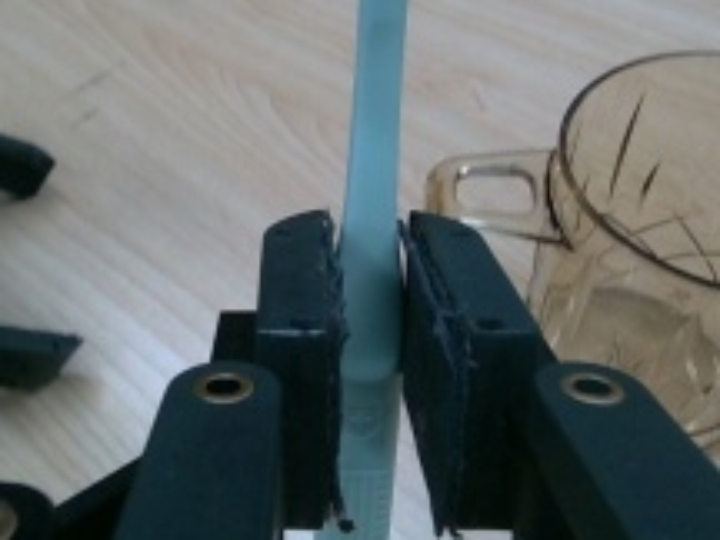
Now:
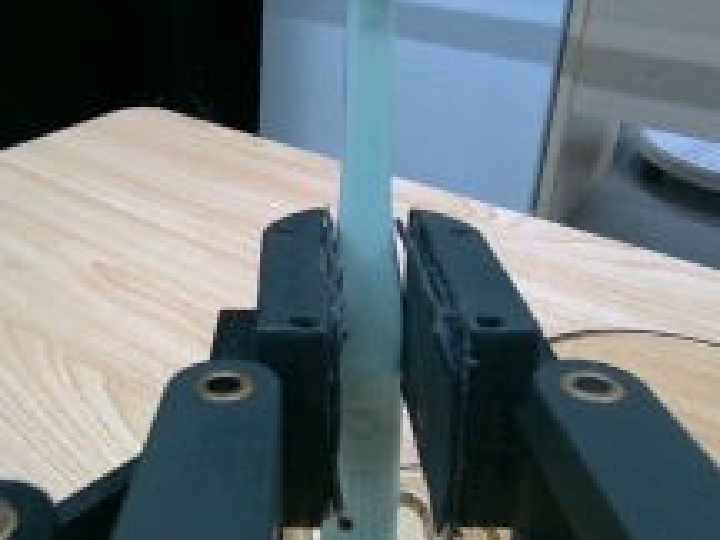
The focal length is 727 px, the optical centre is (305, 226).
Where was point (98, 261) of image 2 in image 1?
out of view
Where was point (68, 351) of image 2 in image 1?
[236, 74]
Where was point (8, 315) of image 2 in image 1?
[182, 45]
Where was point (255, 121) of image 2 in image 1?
out of view
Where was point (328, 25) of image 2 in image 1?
out of view
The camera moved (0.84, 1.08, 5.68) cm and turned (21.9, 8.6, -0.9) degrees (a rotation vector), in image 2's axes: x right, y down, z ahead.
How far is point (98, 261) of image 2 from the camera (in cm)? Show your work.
Same point in image 1: out of view, so can't triangulate
Estimated depth ≈ 35.7 cm
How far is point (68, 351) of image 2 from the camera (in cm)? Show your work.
Same point in image 1: (236, 74)
Lens distortion: small
Corrected for the turn = (236, 74) rotated by (-21.9, -8.6, 0.9) degrees = (123, 354)
Parallax in x = 123 − 68 = 55 px
Pixels from centre = 123 − 305 = -182 px
Depth = (focal length × move right − pixels from centre × move ahead) ÷ parallax = (727 × 0.84 − (-182) × 5.68) ÷ 55 = (610.68 − (-1033.76)) ÷ 55 = 1644.44 ÷ 55 = 29.9 cm
